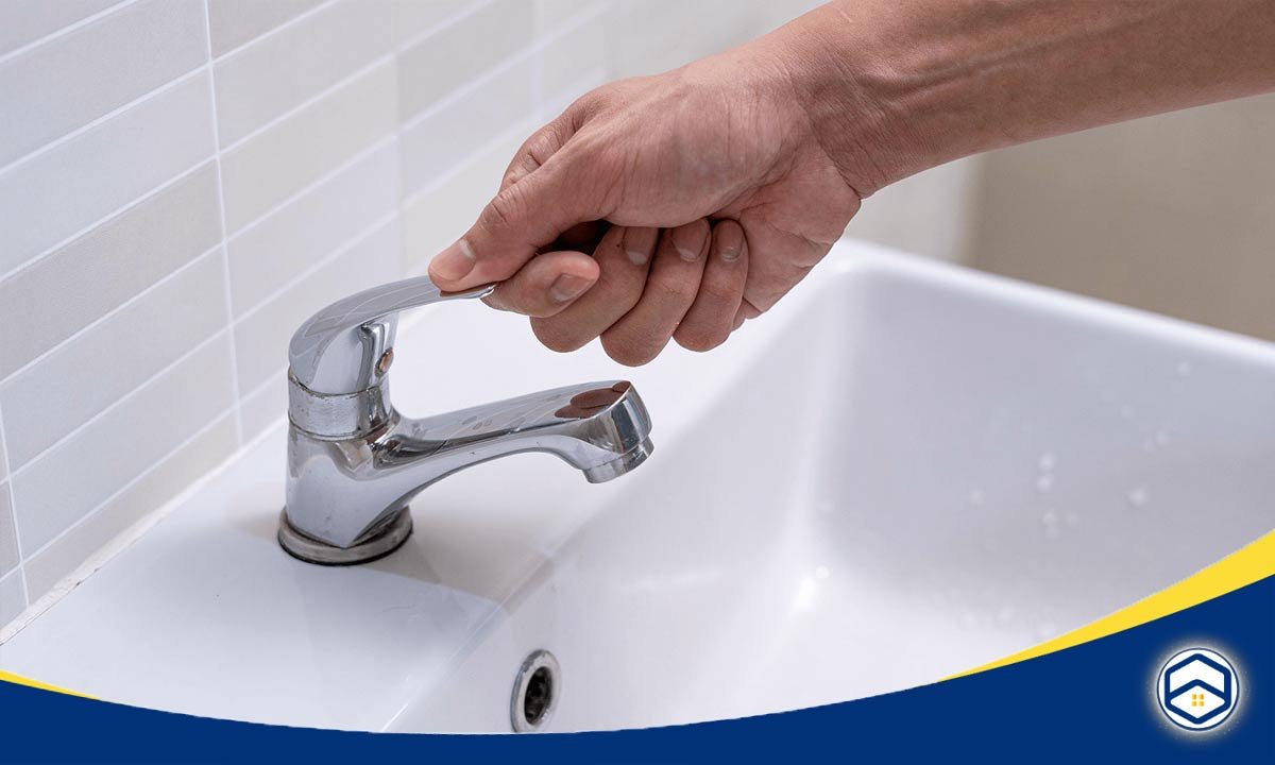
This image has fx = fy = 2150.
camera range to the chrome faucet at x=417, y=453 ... 79.6 cm.
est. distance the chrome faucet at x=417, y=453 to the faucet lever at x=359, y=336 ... 5.1 cm.
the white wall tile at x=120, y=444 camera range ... 82.3 cm.
